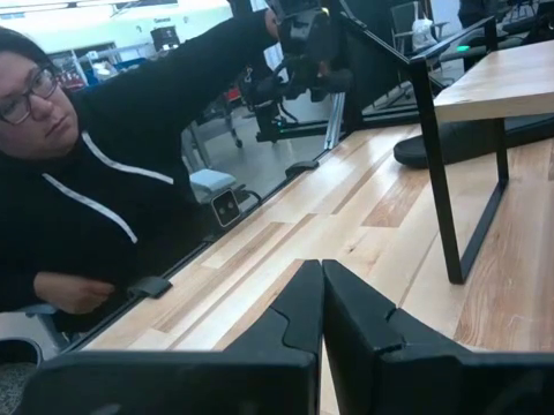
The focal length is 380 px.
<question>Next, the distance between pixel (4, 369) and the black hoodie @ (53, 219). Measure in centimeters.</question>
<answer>30.9 cm</answer>
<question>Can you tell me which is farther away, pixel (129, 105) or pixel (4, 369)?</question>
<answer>pixel (129, 105)</answer>
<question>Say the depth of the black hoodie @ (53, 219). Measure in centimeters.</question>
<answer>48.9 cm</answer>
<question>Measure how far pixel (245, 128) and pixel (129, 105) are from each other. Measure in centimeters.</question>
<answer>52.2 cm</answer>
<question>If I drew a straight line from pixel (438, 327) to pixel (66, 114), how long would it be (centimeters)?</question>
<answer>50.6 cm</answer>
